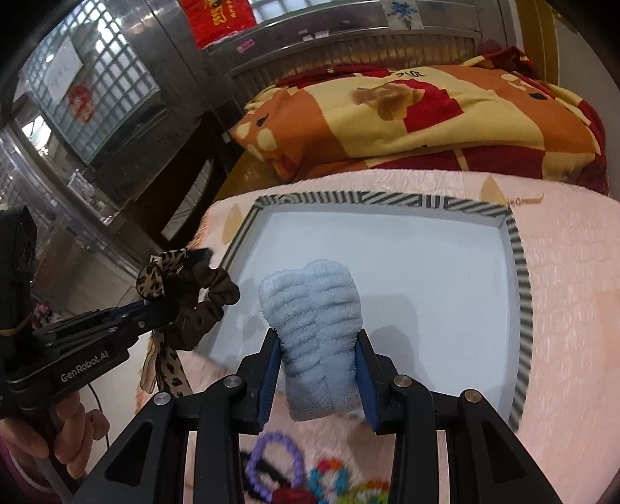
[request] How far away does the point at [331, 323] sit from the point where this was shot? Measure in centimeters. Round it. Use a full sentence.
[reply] Along the camera's viewing axis, the point at [331, 323] is 11 cm out.
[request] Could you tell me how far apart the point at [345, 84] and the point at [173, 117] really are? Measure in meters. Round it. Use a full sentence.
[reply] The vector from the point at [345, 84] to the point at [173, 117] has a length of 0.54 m.
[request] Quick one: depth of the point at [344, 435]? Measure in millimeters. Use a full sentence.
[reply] The point at [344, 435] appears at a camera distance of 174 mm.
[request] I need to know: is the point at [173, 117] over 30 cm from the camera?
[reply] yep
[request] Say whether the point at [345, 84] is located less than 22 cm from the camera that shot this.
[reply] nope
